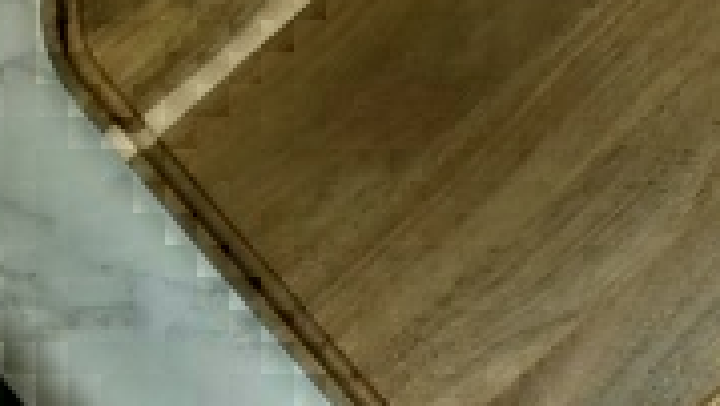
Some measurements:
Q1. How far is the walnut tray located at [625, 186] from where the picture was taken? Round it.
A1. The camera is 44 centimetres from the walnut tray located at [625, 186].

